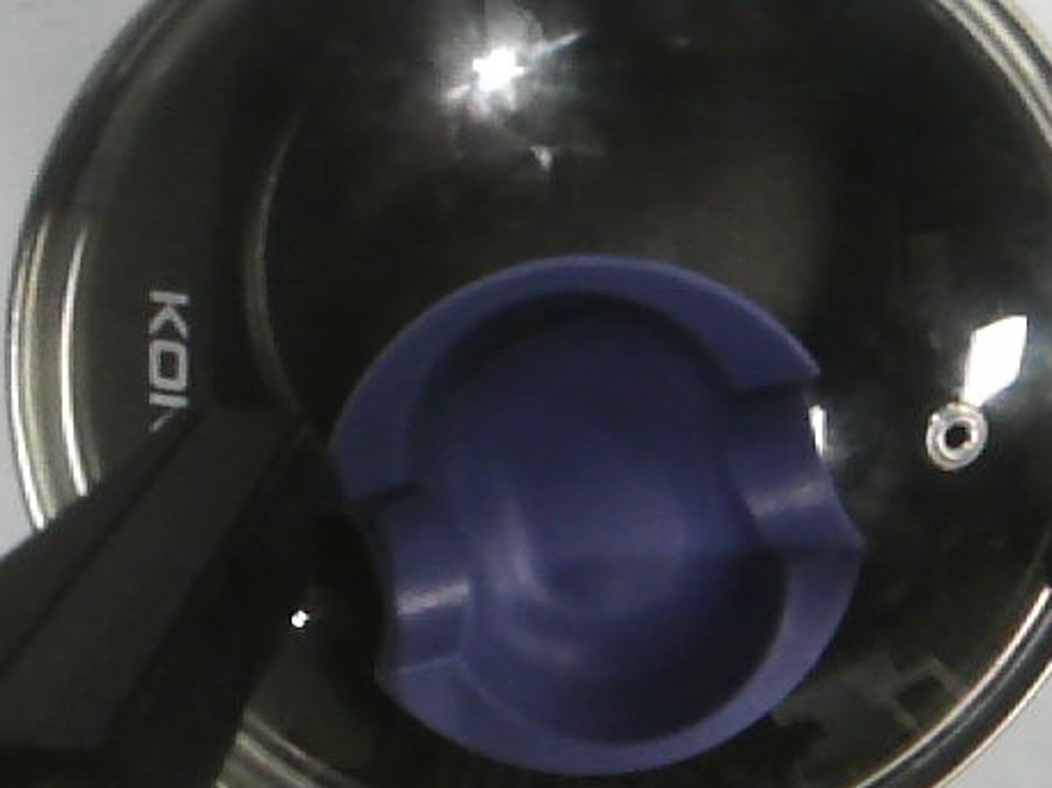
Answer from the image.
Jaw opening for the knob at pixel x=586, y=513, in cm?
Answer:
Close to 5.1 cm.
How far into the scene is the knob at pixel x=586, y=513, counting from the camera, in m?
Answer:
Depth: 0.128 m.
